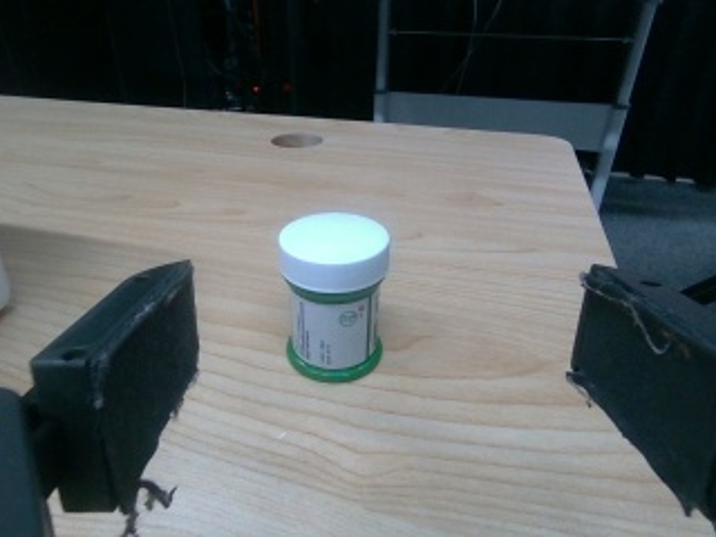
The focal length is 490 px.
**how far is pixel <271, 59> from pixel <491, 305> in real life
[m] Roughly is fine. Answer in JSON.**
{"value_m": 1.91}

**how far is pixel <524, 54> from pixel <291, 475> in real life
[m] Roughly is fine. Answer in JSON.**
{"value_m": 1.94}

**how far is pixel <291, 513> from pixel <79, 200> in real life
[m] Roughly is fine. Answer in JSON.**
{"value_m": 0.28}

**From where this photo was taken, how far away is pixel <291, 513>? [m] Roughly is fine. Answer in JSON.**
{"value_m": 0.14}

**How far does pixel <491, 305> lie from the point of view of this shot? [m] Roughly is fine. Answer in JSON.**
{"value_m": 0.23}

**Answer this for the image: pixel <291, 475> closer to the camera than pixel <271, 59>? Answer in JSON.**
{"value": true}

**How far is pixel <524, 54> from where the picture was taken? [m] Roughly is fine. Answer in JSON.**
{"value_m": 1.78}

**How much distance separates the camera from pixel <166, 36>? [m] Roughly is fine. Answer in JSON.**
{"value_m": 1.81}

